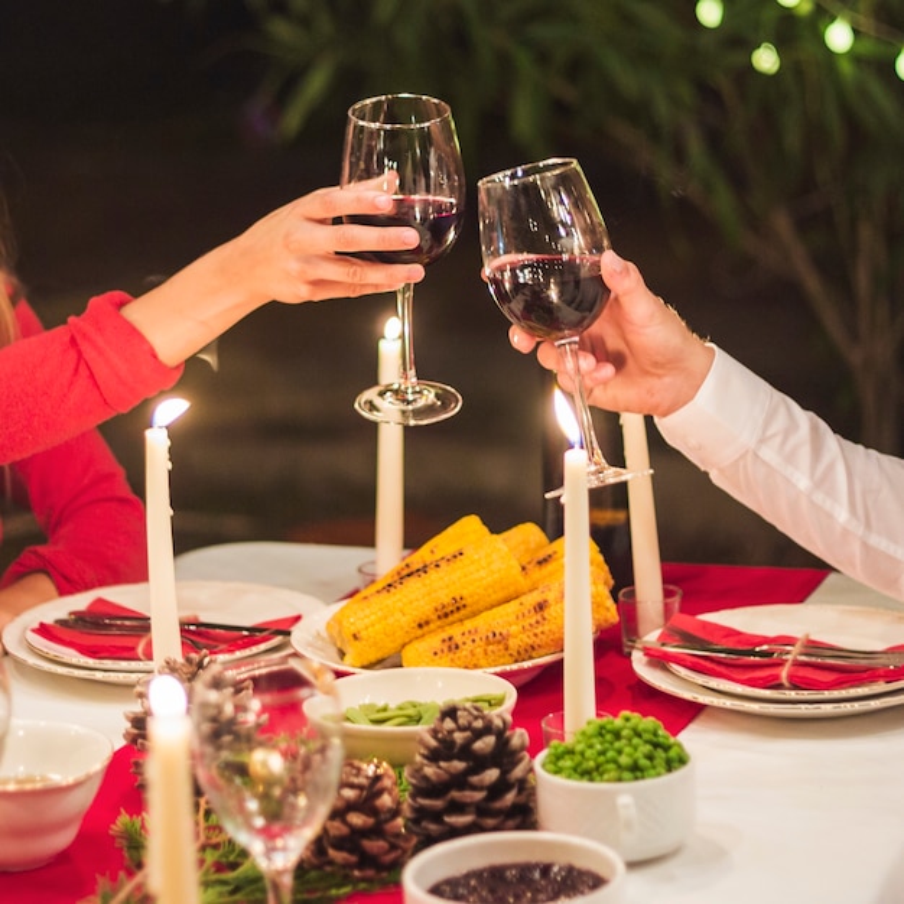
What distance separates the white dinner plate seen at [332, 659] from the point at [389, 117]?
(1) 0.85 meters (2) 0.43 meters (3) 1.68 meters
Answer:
2
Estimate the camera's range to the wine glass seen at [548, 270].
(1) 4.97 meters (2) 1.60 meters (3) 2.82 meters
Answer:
2
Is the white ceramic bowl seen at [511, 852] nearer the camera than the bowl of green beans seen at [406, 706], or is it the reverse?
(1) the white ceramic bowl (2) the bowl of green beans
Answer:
1
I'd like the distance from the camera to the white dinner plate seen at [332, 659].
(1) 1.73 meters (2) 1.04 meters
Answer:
1
